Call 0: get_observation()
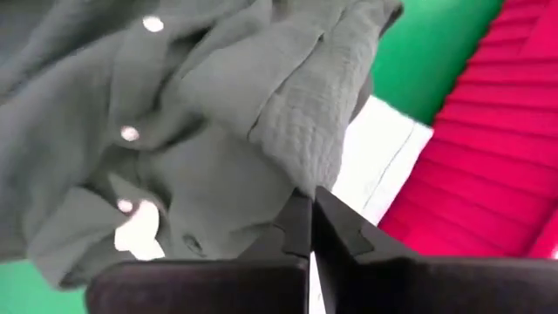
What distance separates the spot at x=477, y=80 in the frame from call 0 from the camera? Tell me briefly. 391 mm from the camera.
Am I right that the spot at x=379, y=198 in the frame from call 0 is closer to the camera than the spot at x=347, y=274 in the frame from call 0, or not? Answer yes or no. No.
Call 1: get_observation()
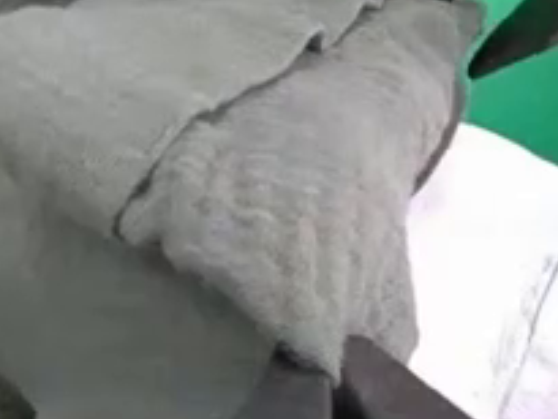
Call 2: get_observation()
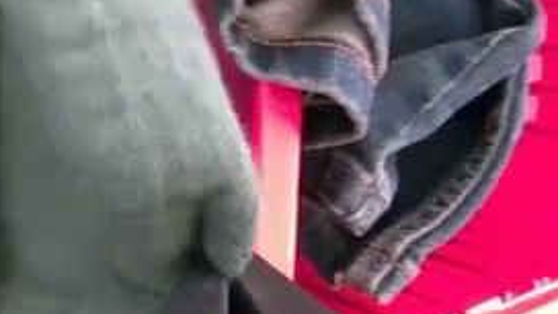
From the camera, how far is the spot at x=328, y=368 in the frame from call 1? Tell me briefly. 96 mm from the camera.
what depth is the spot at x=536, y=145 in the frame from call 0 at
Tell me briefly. The spot at x=536, y=145 in the frame from call 0 sits about 299 mm away.
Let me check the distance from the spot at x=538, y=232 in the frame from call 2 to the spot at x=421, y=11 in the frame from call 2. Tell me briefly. Looks like 223 mm.
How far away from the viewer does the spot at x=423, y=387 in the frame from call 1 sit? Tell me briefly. The camera is 92 mm from the spot at x=423, y=387 in the frame from call 1.
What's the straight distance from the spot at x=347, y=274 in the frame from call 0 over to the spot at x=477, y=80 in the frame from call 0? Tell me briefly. ~441 mm
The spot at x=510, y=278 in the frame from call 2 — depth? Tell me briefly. Maybe 349 mm.
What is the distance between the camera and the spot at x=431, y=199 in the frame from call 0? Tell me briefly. The spot at x=431, y=199 in the frame from call 0 sits about 368 mm away.
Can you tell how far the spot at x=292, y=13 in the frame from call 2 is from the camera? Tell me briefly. It's 169 mm away.
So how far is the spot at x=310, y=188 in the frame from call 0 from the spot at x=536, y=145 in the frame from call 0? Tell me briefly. approx 330 mm
